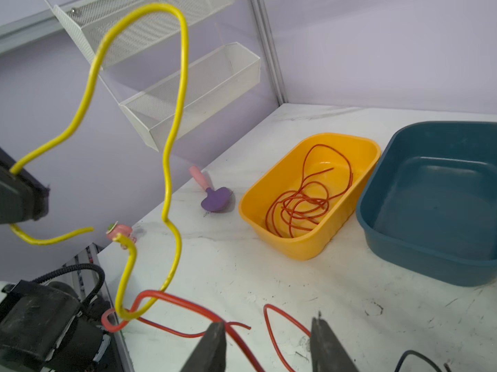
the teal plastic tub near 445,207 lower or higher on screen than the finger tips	Higher
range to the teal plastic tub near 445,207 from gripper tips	36.1 cm
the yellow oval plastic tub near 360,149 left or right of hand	Right
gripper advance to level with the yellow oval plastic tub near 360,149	35.5 cm
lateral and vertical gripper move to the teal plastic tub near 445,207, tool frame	Right 26.6 cm, down 7.4 cm
